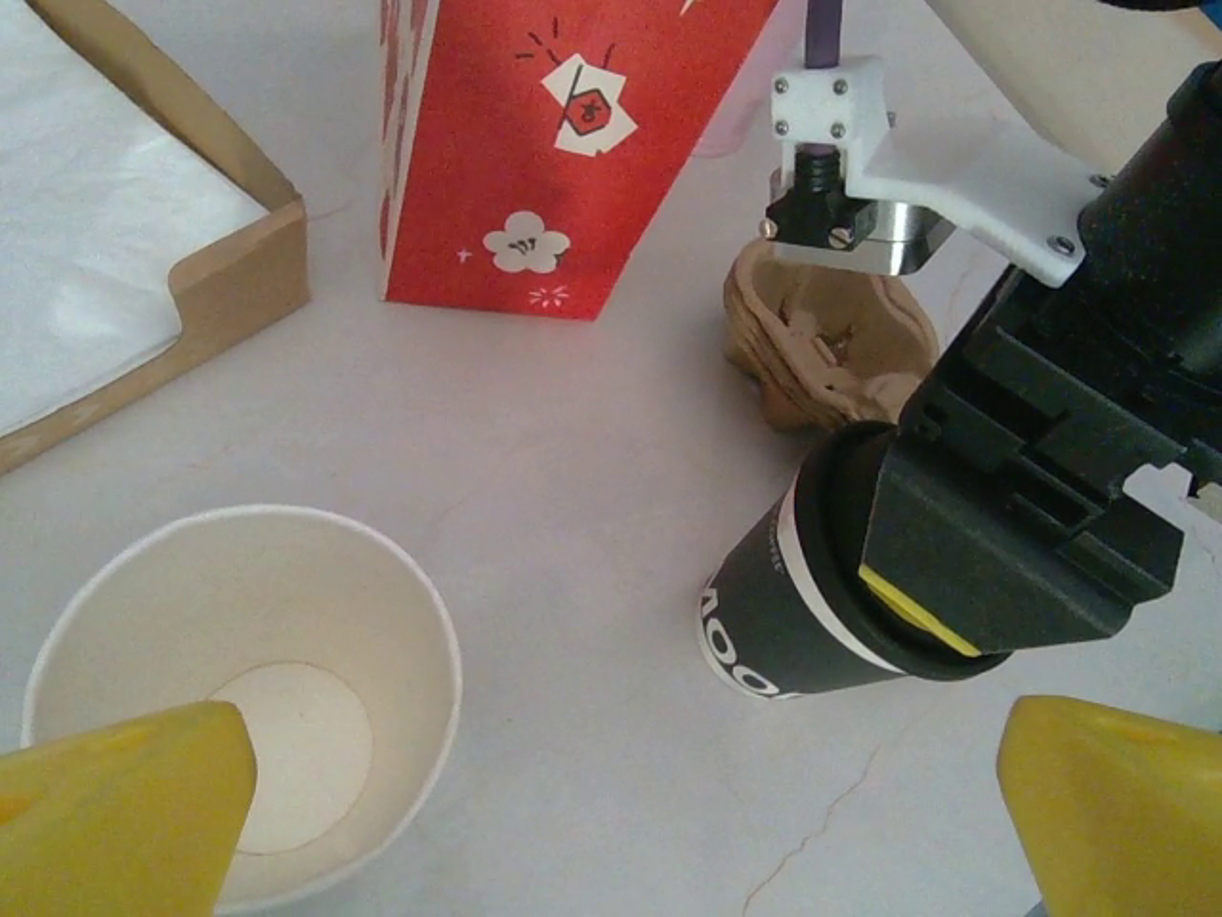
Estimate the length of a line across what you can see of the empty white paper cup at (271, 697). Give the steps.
True size: about 8.7 cm
Edges: (111, 559), (411, 818)
Size in the image = sqrt((411 - 111)^2 + (818 - 559)^2) = 396 px
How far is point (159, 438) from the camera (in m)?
0.289
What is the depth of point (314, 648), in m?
0.257
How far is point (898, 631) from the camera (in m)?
0.220
